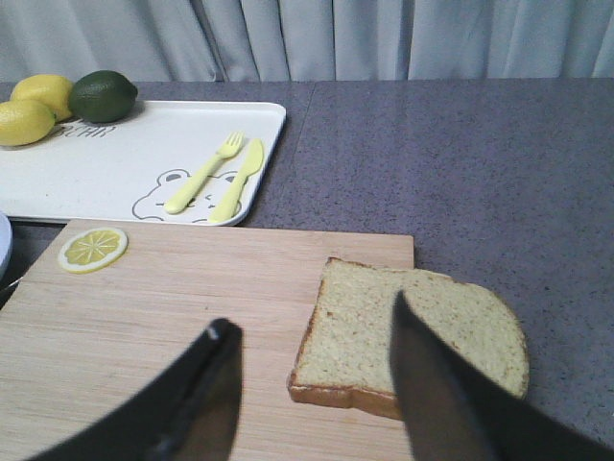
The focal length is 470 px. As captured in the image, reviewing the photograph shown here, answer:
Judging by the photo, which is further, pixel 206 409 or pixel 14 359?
pixel 14 359

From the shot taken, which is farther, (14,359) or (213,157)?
(213,157)

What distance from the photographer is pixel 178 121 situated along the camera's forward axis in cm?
64.6

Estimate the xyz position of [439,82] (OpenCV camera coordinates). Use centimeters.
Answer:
(20.0, -20.2, 69.9)

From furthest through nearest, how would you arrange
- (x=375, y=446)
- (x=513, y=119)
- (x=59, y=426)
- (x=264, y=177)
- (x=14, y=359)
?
1. (x=513, y=119)
2. (x=264, y=177)
3. (x=14, y=359)
4. (x=375, y=446)
5. (x=59, y=426)

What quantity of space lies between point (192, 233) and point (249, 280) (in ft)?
0.281

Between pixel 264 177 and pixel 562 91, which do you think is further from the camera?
pixel 562 91

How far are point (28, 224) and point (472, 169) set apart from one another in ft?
1.543

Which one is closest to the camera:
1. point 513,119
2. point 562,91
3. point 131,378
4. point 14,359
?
point 131,378

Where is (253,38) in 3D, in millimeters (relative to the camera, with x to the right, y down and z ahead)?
(-75, -270, 711)

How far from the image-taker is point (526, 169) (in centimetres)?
51.1

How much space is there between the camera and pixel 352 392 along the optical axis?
28.9cm

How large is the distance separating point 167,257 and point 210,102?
317 mm

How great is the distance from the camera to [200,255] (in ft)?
1.355

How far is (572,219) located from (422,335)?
1.350 feet

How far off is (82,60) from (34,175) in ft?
1.015

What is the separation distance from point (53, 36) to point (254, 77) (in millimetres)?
328

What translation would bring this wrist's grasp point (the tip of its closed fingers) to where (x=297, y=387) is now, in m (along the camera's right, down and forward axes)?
(-0.007, 0.072, 0.177)

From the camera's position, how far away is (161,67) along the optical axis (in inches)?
30.27

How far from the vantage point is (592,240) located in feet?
1.374

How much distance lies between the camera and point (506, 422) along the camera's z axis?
0.076m

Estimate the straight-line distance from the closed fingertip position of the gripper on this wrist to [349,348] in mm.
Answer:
206

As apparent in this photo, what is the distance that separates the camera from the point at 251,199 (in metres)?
0.481

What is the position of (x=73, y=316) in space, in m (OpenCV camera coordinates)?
(-0.179, 0.075, 0.371)

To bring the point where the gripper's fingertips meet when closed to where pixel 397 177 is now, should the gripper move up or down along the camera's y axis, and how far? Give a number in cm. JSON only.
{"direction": "up", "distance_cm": 7.8}

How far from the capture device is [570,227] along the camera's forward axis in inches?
17.14

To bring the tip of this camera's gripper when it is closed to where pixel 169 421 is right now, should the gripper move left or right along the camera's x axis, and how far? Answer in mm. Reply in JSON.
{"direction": "left", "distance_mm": 24}
